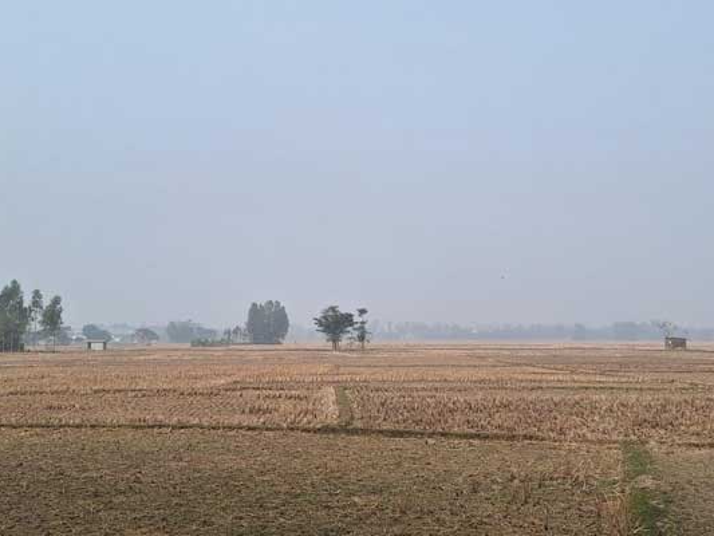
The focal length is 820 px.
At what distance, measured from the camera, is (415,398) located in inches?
1234

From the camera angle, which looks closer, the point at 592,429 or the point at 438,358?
the point at 592,429

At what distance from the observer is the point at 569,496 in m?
14.1

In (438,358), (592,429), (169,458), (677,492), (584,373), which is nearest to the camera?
(677,492)

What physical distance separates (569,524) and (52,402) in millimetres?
22010

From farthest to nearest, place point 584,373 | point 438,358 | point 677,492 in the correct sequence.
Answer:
point 438,358 → point 584,373 → point 677,492

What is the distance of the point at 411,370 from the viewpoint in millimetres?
52479

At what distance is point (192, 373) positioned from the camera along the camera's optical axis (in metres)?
48.9

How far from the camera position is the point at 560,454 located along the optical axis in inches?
731

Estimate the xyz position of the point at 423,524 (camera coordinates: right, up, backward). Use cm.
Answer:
(98, -377, -1201)

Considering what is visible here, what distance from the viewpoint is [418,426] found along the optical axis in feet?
76.0

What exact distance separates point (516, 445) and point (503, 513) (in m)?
7.52

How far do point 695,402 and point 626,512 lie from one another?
1963 centimetres

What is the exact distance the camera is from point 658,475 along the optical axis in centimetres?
1618

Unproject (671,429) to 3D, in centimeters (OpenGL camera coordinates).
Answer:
(888, -456, -2332)

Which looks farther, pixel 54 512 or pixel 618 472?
pixel 618 472

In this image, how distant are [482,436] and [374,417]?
4759 millimetres

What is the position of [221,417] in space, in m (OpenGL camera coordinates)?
(-4.16, -4.59, -24.94)

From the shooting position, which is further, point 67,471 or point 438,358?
point 438,358

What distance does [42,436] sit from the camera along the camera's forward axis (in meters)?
20.4

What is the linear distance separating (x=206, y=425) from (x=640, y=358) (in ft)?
207

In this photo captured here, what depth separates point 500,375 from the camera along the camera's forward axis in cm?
4668

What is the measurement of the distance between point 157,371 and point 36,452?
1302 inches
